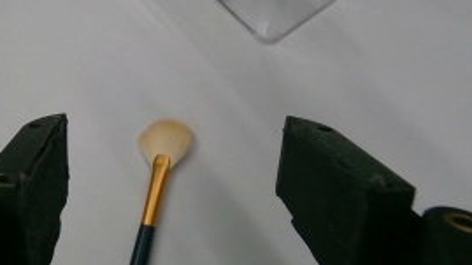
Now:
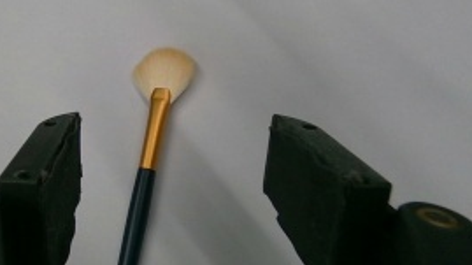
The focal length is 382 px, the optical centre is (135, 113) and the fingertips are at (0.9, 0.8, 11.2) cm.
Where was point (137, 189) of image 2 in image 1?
[139, 243]
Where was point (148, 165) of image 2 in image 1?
[149, 222]
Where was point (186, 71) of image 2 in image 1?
[185, 140]
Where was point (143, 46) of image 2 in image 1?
[148, 116]
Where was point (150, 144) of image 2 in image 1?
[151, 204]
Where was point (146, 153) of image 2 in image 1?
[147, 211]
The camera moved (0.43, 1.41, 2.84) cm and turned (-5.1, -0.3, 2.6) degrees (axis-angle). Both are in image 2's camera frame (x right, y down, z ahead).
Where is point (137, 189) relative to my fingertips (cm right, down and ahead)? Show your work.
In image 1: (139, 243)
Lens distortion: small
Corrected for the turn = (139, 243) rotated by (5.1, 0.3, -2.6) degrees = (146, 206)
Parallax in y = 206 - 189 = 17 px
Pixels from centre = 206 - 113 = 93 px
Depth = (focal length × move down - pixels from centre × move ahead) / parallax = (382 × 1.41 - 93 × 2.84) / 17 = (538.62 - 264.12) / 17 = 274.5 / 17 = 16.1 cm
Right of the camera = (x - centre x) × depth / focal length = (137 - 135) × 16.1 / 382 = 0.1 cm
Down from the camera = (y - centre y) × depth / focal length = (189 - 113) × 16.1 / 382 = 3.2 cm
Offset = (right, down, depth) - fingertips = (0.1, 3.2, 16.1) - (0.9, 0.8, 11.2) = (-0.8, 2.4, 4.9) cm
Between the fingers? no
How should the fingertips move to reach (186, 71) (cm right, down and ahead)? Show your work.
In image 1: (185, 140)
Lens distortion: small
Corrected for the turn = (185, 140) rotated by (5.1, 0.3, -2.6) degrees = (187, 104)
Parallax in y = 104 - 71 = 33 px
Pixels from centre = 104 - 113 = -9 px
Depth = (focal length × move down - pixels from centre × move ahead) / parallax = (382 × 1.41 - (-9) × 2.84) / 33 = (538.62 - (-25.56)) / 33 = 564.18 / 33 = 17.1 cm
Right of the camera = (x - centre x) × depth / focal length = (186 - 135) × 17.1 / 382 = 2.3 cm
Down from the camera = (y - centre y) × depth / focal length = (71 - 113) × 17.1 / 382 = -1.9 cm
Offset = (right, down, depth) - fingertips = (2.3, -1.9, 17.1) - (0.9, 0.8, 11.2) = (1.4, -2.7, 5.9) cm
Between the fingers? no
